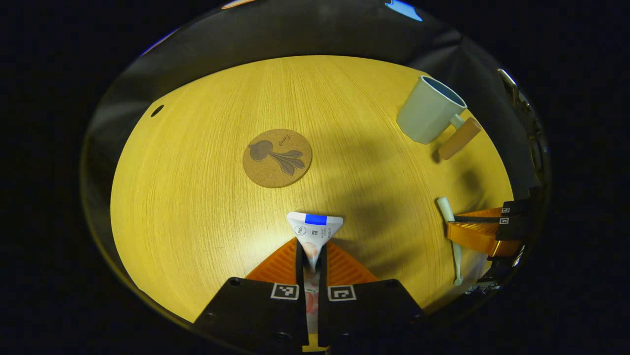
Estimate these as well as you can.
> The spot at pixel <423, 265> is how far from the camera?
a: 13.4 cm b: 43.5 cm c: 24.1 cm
a: 13.4 cm
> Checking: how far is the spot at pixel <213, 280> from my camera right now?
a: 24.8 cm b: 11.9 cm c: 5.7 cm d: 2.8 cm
b: 11.9 cm
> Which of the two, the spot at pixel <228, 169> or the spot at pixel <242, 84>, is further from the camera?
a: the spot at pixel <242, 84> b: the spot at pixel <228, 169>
a: the spot at pixel <242, 84>
